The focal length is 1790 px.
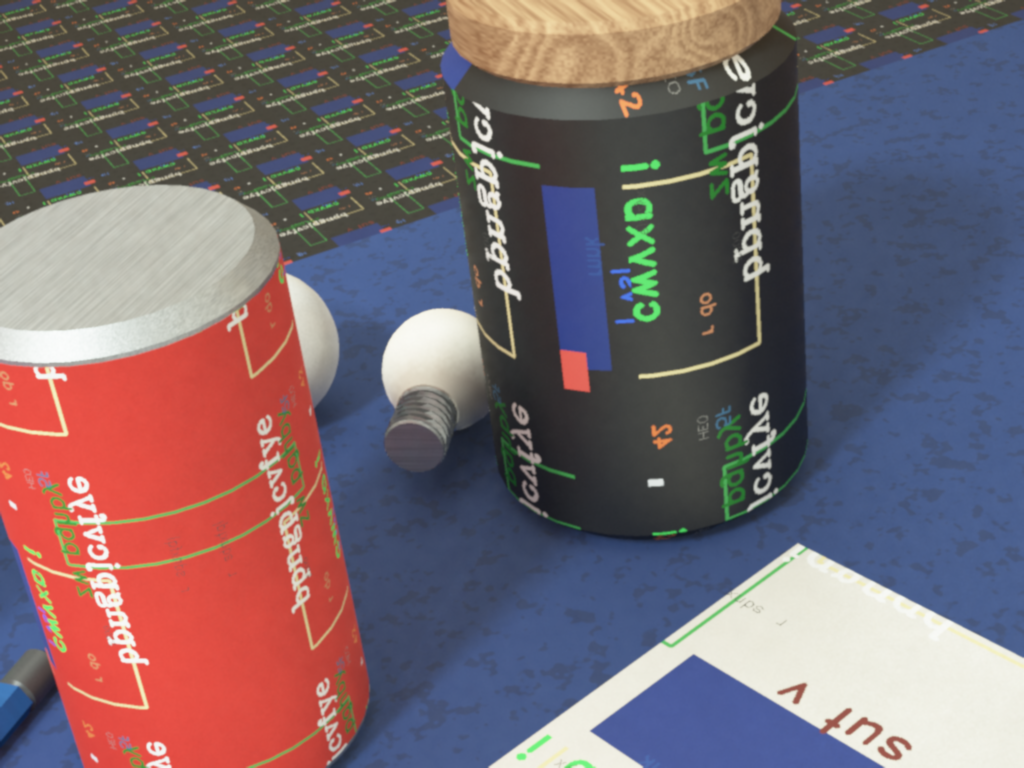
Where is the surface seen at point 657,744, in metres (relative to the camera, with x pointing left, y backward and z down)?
(-0.031, -0.387, 0.078)

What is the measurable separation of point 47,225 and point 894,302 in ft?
0.888

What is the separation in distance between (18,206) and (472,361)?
7.944 feet

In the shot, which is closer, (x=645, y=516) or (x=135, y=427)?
(x=135, y=427)

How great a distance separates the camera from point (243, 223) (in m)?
0.347

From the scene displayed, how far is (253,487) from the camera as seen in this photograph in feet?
1.129

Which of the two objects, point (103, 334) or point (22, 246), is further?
point (22, 246)

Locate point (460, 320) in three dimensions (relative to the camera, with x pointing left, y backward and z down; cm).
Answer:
(1.4, -48.6, -1.7)

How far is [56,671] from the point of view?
374mm

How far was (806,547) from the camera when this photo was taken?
43.8cm

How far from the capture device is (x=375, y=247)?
0.599m

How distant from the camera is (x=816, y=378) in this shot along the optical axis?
501mm

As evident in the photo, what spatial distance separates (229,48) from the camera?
3.241m

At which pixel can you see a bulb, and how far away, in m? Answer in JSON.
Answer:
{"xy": [432, 386], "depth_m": 0.473}

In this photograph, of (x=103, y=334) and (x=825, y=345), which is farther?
(x=825, y=345)

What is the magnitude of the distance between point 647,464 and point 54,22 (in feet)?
10.675

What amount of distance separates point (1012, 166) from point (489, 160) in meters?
0.262

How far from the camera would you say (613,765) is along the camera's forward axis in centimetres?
38.3
